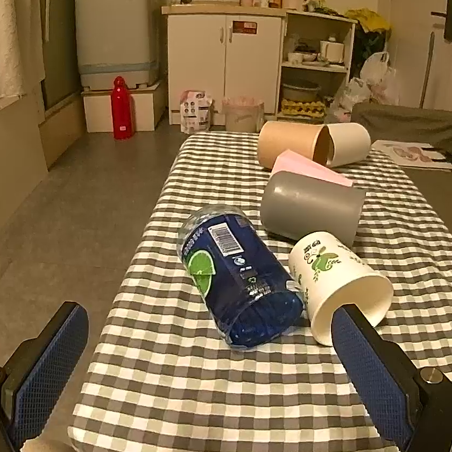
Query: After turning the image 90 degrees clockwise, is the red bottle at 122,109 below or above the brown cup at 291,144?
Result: Above.
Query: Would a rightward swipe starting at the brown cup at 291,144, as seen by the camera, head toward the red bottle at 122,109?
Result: No.
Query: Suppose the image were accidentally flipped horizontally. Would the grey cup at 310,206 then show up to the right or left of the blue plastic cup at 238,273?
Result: Left.
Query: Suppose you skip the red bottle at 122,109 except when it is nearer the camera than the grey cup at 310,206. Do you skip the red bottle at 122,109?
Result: Yes.
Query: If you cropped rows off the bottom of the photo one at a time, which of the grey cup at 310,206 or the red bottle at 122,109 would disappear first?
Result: The grey cup.
